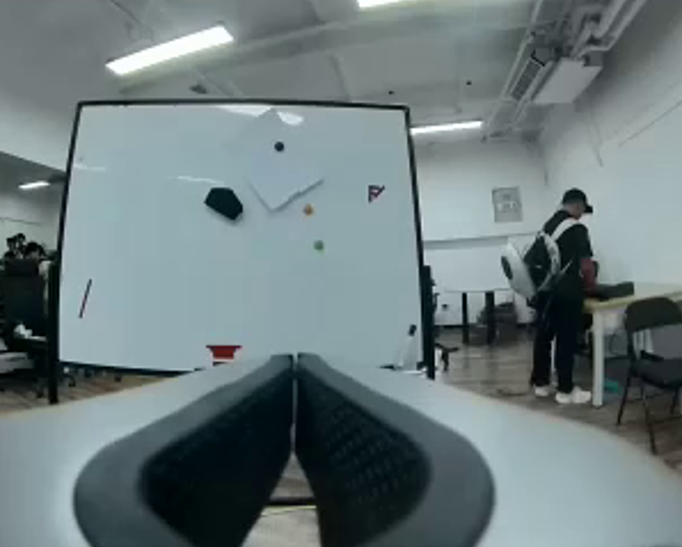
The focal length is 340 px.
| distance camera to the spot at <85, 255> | 97.1 centimetres |
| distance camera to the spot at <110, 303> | 99.5 centimetres |
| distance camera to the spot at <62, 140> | 317.1 centimetres |
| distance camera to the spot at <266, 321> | 110.4 centimetres |
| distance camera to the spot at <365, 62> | 380.5 centimetres |
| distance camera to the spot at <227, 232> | 107.1 centimetres |
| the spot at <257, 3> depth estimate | 272.4 centimetres |
